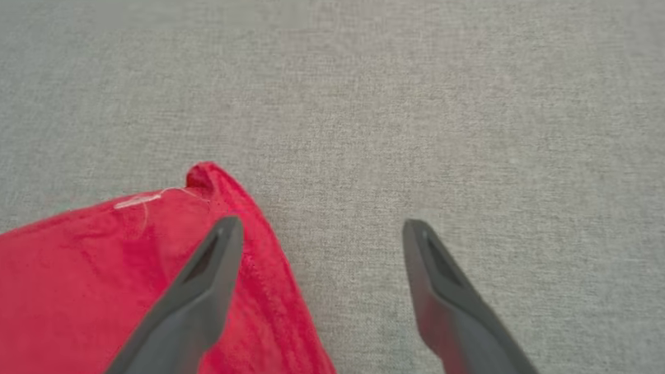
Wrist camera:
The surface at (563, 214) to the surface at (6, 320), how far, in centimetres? 26.2 cm.
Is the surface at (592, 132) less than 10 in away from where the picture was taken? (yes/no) Yes.
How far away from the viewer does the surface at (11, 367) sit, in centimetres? 16.7 cm.
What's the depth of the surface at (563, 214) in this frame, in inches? 7.4 in.
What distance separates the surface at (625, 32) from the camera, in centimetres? 23.8 cm.
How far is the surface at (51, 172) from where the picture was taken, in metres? 0.215 m.
